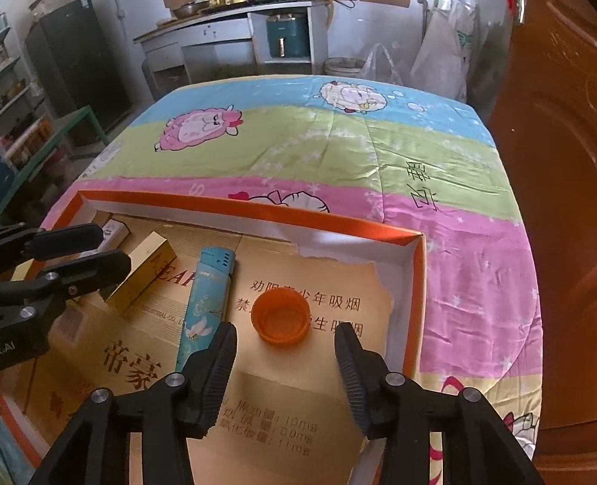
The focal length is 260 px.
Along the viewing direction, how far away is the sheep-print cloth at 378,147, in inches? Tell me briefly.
The distance from the camera to the sheep-print cloth at 378,147 is 9.3 in.

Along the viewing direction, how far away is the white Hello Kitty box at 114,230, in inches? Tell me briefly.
The distance from the camera to the white Hello Kitty box at 114,230 is 7.1 in.

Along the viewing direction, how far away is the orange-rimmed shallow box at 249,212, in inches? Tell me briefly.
The distance from the camera to the orange-rimmed shallow box at 249,212 is 6.3 in.

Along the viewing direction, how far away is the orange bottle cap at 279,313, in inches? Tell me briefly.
The distance from the camera to the orange bottle cap at 279,313 is 5.5 in.

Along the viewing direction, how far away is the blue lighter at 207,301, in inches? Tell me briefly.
The distance from the camera to the blue lighter at 207,301 is 5.4 in.

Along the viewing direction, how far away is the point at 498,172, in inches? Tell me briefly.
The distance from the camera to the point at 498,172 is 8.5 in.

